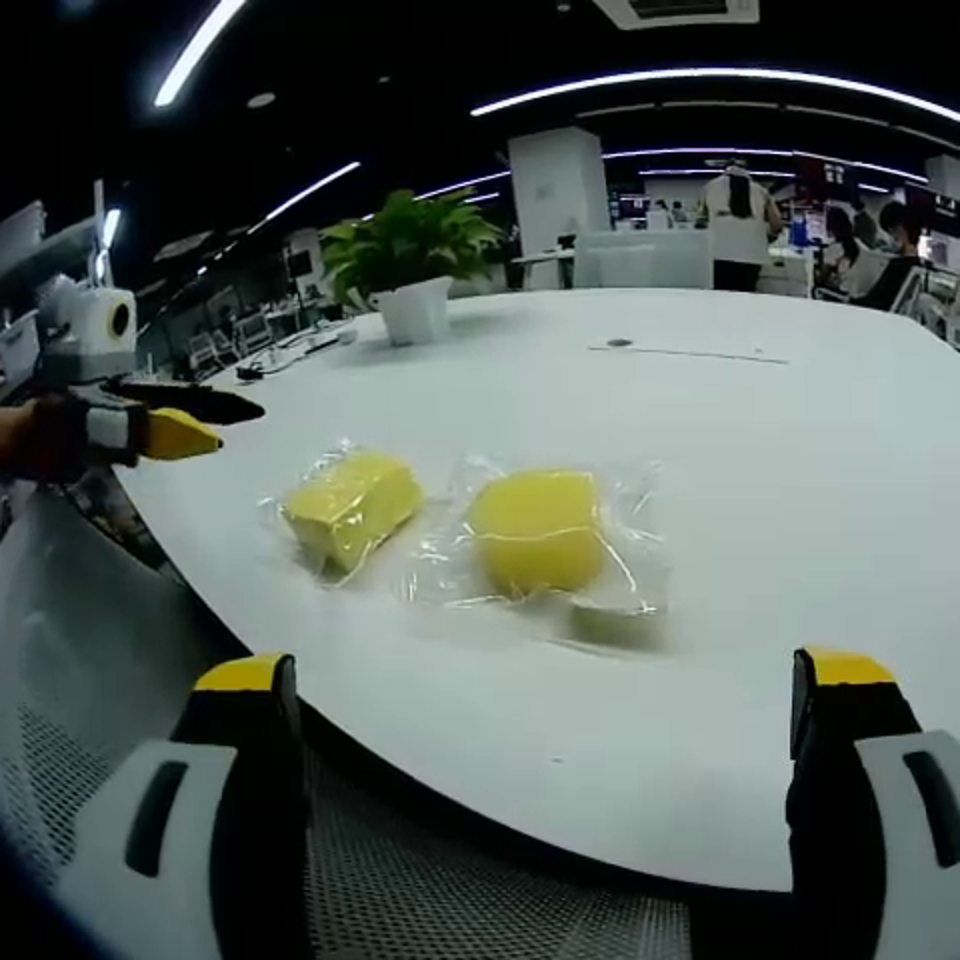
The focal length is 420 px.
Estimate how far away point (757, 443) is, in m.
0.330
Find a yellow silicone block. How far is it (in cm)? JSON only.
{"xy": [535, 525], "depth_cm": 22.2}
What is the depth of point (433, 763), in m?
0.150
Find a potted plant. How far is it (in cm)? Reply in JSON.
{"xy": [397, 261], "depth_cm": 69.1}
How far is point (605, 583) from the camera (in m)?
0.225
